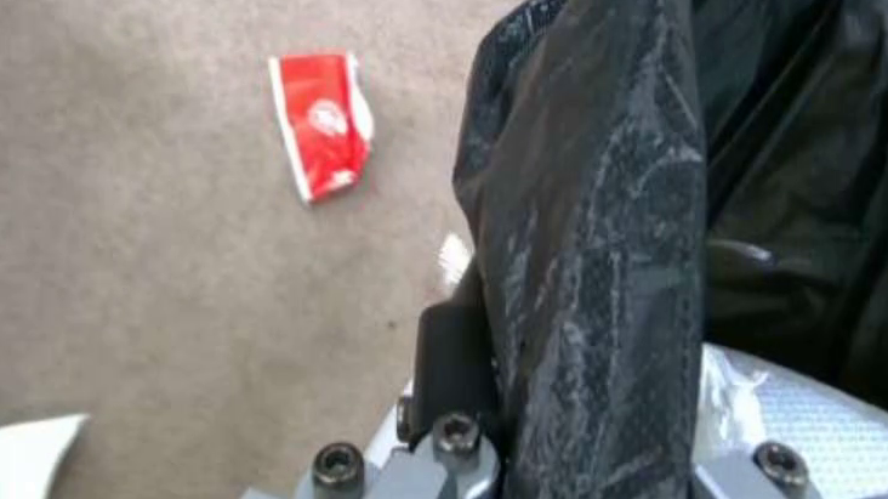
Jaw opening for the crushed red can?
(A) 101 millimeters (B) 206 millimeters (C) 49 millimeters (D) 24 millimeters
(A)
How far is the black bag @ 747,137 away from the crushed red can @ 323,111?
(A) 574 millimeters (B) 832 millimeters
(A)
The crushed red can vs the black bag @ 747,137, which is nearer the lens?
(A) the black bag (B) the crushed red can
(A)
